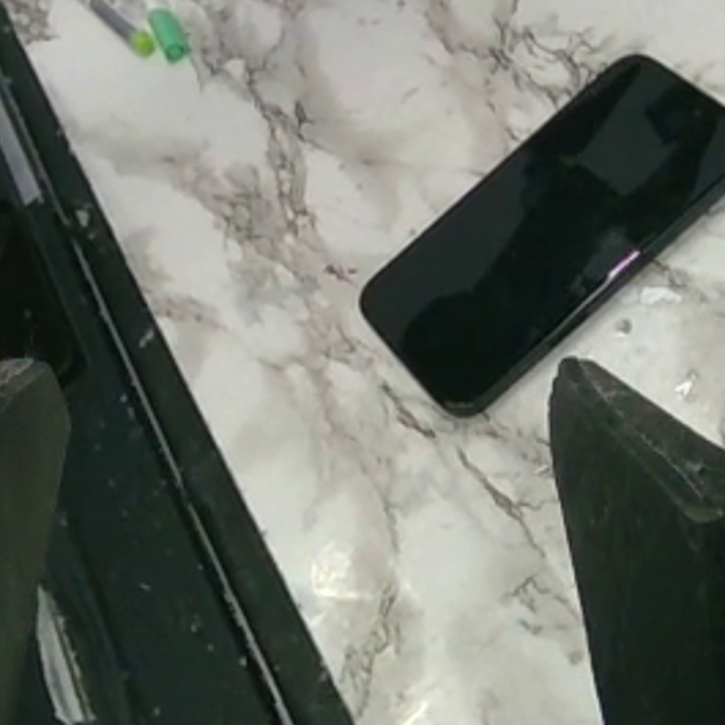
Q: How long is the black phone near (611,181), measured along its longest visible side?
(A) 589 millimeters
(B) 294 millimeters
(C) 146 millimeters
(D) 73 millimeters
A: (C) 146 millimeters
Q: which of the black phone near (611,181) and the green marker near (160,17) does the camera see from farther away
(A) the black phone
(B) the green marker
A: (B) the green marker
